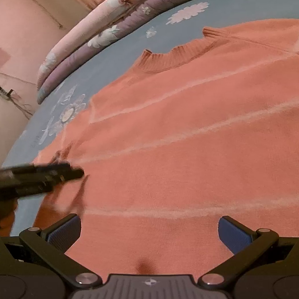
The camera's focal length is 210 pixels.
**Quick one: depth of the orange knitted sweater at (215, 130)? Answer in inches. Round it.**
8 inches

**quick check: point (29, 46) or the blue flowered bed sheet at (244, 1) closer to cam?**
The blue flowered bed sheet at (244, 1)

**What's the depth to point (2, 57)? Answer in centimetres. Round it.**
155 centimetres

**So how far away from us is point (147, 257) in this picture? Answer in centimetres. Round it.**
17 centimetres

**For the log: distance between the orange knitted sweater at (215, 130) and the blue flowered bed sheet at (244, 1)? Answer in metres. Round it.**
0.42 metres

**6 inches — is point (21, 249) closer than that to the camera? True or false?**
True

